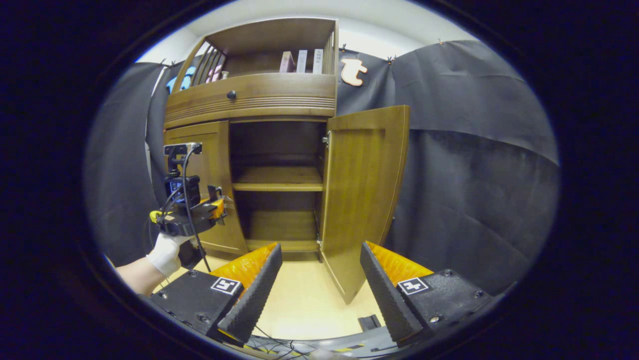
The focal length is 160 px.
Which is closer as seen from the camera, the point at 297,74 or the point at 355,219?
the point at 355,219

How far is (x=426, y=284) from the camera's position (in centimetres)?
5.8

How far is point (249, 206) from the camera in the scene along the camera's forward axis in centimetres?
85.0

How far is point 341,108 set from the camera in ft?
2.99

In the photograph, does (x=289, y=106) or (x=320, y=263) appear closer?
(x=289, y=106)

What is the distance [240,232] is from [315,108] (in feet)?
1.67

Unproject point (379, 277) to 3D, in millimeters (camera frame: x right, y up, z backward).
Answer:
(42, -75, -89)

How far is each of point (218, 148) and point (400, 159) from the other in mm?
449

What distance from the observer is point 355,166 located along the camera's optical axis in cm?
27.0

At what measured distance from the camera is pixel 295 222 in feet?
2.55

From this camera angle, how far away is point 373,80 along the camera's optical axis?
881 millimetres

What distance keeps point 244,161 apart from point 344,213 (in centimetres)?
65.2

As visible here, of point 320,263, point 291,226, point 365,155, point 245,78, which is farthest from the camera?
point 291,226

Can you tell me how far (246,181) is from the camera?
19.64 inches

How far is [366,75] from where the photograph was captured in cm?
86.0

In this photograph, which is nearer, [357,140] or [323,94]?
[357,140]

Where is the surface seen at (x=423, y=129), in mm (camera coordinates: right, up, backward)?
(589, 354, -719)

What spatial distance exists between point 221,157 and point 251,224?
460 millimetres

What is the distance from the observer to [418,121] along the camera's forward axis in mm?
749

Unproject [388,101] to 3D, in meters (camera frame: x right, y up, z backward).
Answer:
(0.496, 0.681, -0.935)

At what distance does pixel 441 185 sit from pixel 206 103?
1053 millimetres

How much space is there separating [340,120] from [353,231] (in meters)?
0.26

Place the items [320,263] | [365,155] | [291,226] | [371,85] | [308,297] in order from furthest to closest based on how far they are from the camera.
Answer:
[371,85]
[291,226]
[320,263]
[308,297]
[365,155]
